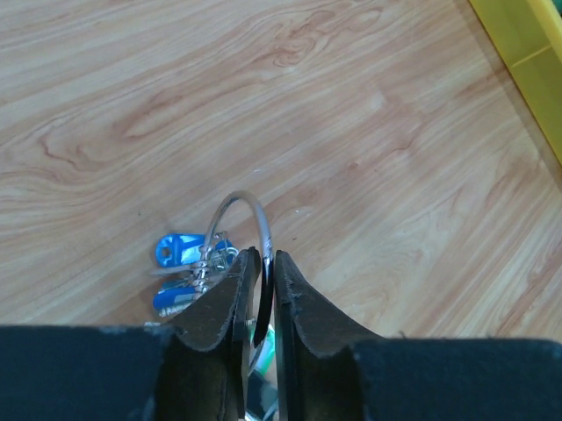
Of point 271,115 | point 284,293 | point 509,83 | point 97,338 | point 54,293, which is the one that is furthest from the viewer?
point 509,83

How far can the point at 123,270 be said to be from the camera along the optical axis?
215mm

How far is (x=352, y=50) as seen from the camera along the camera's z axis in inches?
12.67

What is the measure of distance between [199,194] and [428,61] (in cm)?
25.8

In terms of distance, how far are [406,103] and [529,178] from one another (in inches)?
6.54

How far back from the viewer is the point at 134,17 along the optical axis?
246 mm

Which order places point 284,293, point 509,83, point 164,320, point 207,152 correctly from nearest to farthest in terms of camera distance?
1. point 284,293
2. point 164,320
3. point 207,152
4. point 509,83

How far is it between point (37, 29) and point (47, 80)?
33mm

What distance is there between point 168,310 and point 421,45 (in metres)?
0.325

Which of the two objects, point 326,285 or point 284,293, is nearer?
point 284,293

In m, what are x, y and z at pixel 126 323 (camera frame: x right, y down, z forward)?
(-0.087, 0.064, 0.210)

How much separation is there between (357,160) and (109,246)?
0.630 ft

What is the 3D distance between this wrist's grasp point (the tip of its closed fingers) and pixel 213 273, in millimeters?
86

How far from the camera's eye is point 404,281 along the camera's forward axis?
0.983 ft

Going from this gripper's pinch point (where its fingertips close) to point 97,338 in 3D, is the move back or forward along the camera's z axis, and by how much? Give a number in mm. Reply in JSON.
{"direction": "back", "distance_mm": 115}

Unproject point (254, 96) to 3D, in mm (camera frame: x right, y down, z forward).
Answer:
(-20, -82, 273)

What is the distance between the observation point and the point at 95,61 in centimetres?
23.0

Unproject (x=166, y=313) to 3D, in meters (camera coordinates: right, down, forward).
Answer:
(-0.065, 0.059, 0.213)

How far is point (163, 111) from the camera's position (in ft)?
0.796

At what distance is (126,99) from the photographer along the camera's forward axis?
0.766 feet

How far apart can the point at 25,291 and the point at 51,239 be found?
29 mm

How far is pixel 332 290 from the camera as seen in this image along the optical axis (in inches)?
10.67

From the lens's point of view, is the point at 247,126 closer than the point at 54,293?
No

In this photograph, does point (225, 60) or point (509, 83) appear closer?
point (225, 60)

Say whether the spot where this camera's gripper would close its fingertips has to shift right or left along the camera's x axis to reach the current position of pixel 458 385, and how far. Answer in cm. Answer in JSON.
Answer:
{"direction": "right", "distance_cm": 2.2}

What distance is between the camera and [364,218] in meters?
0.295

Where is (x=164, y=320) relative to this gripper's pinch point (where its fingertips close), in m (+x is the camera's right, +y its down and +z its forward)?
(-0.061, 0.046, 0.070)
